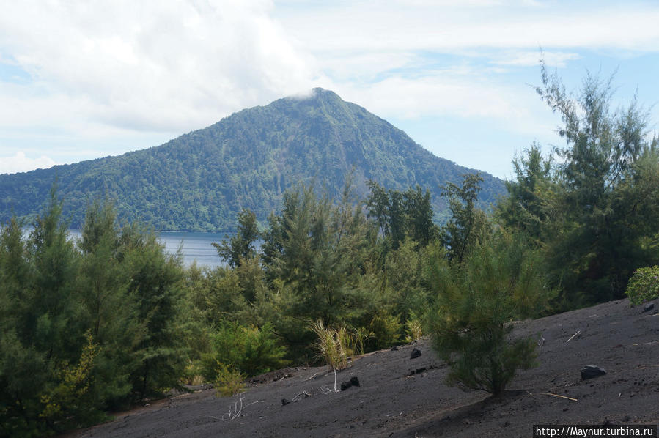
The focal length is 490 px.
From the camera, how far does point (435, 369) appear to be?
8273mm

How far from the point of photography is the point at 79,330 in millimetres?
11906

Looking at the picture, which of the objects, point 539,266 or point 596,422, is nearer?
point 596,422

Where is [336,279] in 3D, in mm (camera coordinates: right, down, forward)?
(220, 2021, 16375)

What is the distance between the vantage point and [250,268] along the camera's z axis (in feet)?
113

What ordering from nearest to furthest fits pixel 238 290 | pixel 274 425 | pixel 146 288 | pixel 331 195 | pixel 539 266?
pixel 539 266 < pixel 274 425 < pixel 146 288 < pixel 331 195 < pixel 238 290

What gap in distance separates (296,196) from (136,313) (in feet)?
32.3

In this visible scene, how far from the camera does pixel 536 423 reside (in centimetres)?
432

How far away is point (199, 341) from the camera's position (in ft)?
77.5

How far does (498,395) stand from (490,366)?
0.53 meters

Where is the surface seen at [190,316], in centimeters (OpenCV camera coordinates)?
(-453, 316, 1595)

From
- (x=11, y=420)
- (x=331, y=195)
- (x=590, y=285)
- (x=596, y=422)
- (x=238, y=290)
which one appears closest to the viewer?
(x=596, y=422)

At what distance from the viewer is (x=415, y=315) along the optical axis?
691 inches

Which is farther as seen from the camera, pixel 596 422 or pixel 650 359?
pixel 650 359

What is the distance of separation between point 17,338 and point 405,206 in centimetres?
3730

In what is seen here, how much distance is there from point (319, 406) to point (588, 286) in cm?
1576

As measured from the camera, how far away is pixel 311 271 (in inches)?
648

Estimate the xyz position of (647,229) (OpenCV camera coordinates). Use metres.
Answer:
(12.09, 0.40, 18.62)

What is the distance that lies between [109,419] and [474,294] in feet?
34.5

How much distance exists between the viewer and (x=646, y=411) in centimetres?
401

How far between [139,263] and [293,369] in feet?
18.0

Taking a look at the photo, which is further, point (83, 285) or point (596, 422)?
point (83, 285)

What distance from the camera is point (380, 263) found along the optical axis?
31.8m
